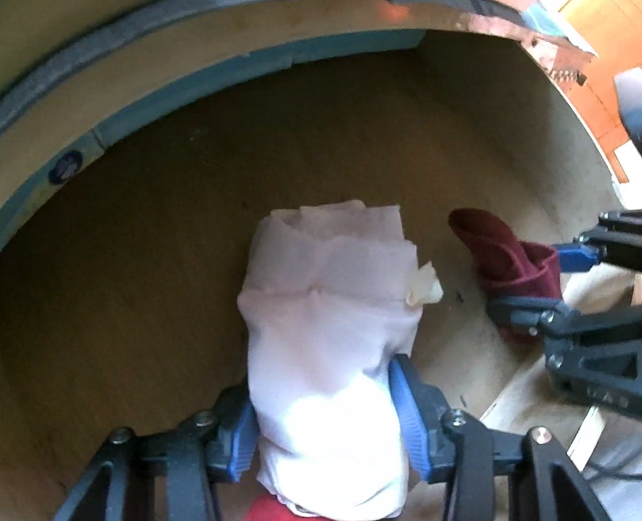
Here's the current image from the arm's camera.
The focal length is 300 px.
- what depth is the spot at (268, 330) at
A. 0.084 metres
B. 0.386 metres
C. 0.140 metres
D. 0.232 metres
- A
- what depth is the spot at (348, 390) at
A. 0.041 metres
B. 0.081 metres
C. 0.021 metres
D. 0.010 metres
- B
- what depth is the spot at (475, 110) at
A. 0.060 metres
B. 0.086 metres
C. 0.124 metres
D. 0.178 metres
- D
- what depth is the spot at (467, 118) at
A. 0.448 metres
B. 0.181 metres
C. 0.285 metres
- B
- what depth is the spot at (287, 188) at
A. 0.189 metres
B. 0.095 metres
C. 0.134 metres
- C
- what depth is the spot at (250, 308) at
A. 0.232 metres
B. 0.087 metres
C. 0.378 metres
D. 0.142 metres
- B
